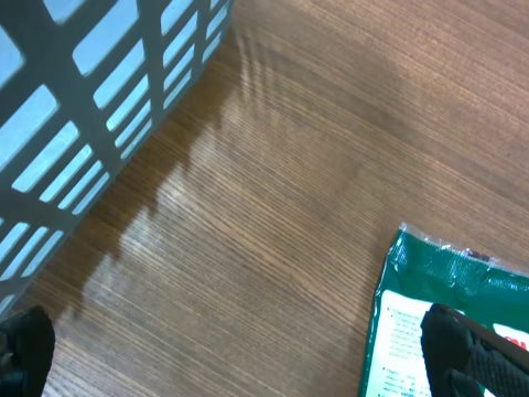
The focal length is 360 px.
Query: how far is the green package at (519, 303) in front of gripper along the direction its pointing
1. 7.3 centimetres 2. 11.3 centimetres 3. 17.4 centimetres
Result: 2
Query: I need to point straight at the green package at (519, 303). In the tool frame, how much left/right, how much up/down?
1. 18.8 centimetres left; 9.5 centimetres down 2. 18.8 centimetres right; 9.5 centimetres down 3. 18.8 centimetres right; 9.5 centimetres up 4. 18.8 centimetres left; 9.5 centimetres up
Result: 2
